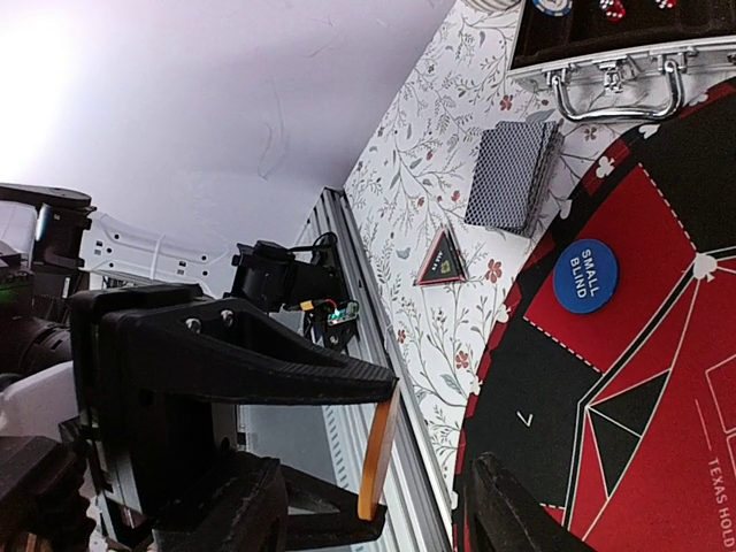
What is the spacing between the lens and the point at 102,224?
0.367 metres

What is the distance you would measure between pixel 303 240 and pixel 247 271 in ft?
0.915

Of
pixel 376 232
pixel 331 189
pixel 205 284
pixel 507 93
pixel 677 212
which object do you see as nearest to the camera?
pixel 677 212

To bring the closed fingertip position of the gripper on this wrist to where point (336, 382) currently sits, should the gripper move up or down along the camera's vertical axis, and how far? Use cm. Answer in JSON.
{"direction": "up", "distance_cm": 2.2}

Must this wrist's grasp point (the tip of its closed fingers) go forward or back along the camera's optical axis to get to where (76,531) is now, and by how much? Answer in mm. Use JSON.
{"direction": "back", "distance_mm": 28}

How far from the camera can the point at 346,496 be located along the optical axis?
124 millimetres

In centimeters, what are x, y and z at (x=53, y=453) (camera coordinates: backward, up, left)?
(-6.7, -4.4, 7.7)

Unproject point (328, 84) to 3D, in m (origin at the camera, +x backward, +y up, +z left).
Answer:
(-0.567, 0.297, 0.065)

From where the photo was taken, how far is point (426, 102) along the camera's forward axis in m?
0.458

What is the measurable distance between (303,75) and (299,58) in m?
0.029

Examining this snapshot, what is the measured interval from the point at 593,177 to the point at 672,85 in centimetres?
8.4

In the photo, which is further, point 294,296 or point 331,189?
point 331,189

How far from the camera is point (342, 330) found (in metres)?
0.489

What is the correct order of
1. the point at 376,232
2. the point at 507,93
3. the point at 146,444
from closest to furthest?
the point at 146,444, the point at 507,93, the point at 376,232

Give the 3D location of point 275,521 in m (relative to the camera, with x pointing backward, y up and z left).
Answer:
(-0.087, -0.065, 0.025)

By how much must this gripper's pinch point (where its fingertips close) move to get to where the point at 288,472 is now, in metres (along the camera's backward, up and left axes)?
(-0.048, -0.027, 0.034)

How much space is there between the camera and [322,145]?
63.7 cm

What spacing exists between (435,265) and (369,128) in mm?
363

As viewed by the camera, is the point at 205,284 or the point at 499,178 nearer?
the point at 499,178

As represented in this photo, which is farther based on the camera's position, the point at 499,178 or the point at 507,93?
the point at 507,93

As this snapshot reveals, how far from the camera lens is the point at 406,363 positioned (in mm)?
375

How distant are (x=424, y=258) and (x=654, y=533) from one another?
30.5 cm

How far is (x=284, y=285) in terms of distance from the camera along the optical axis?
49.5 centimetres

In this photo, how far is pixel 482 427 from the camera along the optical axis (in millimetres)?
271

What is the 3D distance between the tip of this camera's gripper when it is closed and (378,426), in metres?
0.017

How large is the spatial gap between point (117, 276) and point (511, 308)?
0.412 meters

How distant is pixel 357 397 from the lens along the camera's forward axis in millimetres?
106
